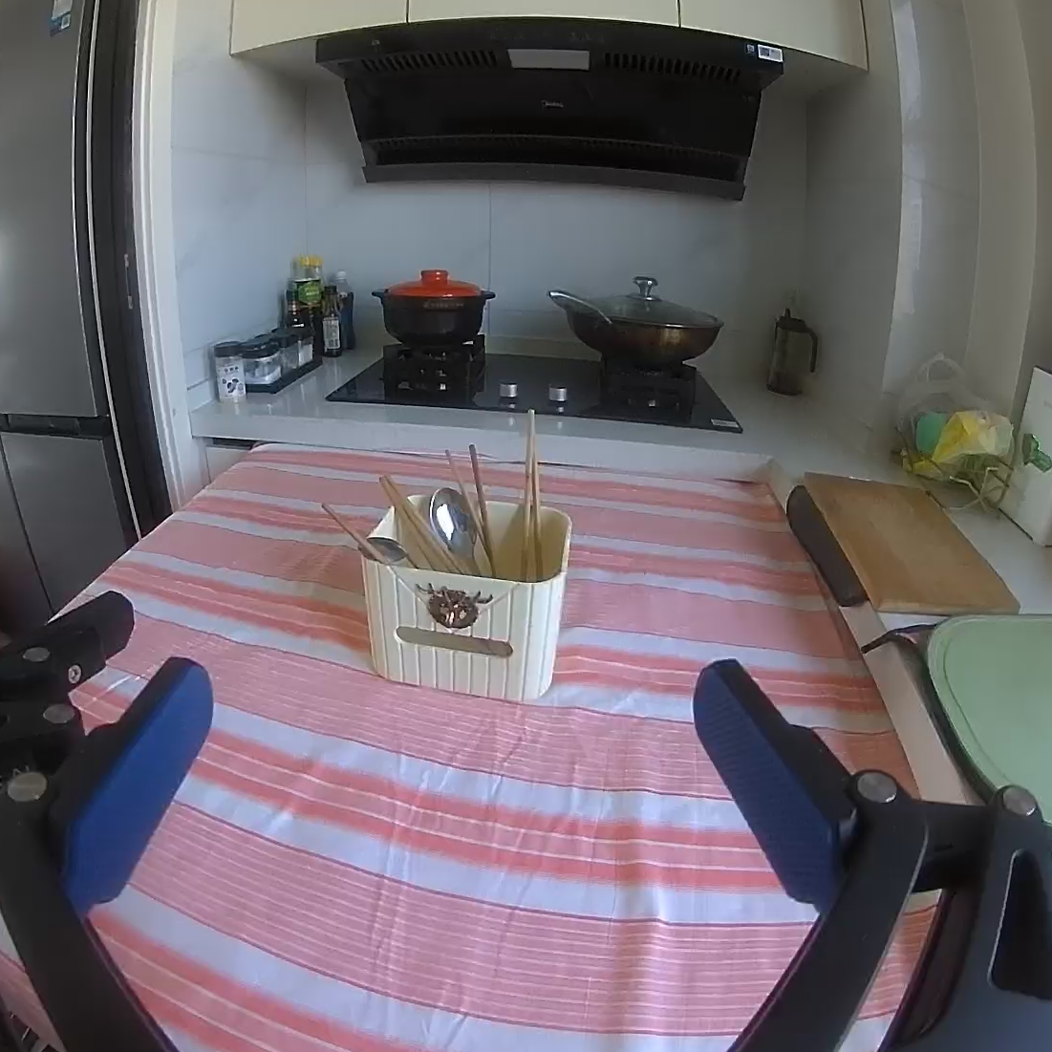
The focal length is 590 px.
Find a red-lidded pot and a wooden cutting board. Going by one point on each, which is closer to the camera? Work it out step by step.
Red-lidded pot: at (425, 311), depth: about 109.9 cm
Wooden cutting board: at (914, 566), depth: about 49.6 cm
Compare the depths: 49.6 < 109.9
Answer: wooden cutting board
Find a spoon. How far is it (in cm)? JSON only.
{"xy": [447, 509], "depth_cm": 53.5}
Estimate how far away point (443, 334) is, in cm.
113.4
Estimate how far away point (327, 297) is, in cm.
135.8
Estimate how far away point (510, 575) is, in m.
0.530
